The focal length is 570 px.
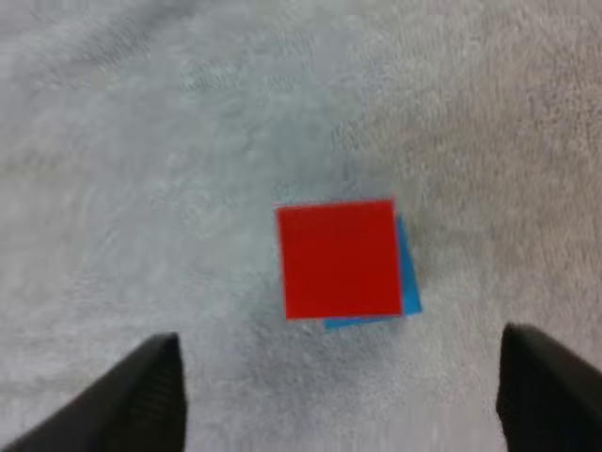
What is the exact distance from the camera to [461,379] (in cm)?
25.4

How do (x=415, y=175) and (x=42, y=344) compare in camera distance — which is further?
(x=42, y=344)

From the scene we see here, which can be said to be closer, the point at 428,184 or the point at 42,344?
the point at 428,184

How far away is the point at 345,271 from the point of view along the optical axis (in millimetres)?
180

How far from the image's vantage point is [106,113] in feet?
0.840

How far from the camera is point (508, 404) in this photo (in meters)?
0.108

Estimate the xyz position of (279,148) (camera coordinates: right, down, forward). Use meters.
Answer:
(-0.012, -0.038, 0.251)

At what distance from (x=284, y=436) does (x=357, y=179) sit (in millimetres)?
122

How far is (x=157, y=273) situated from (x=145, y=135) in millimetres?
62

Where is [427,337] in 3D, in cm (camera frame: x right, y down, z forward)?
(5.3, 4.5, 25.4)

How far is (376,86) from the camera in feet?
0.801

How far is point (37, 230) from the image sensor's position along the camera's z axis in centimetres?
26.5

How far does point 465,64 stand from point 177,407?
189 millimetres

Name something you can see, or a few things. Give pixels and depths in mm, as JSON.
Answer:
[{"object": "red cube", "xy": [339, 259], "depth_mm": 180}, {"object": "blue cube", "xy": [411, 283], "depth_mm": 220}]

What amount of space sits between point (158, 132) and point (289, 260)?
0.359 ft

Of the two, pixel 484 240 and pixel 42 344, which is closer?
pixel 484 240

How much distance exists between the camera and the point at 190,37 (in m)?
0.249

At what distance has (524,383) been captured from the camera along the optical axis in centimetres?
10.0
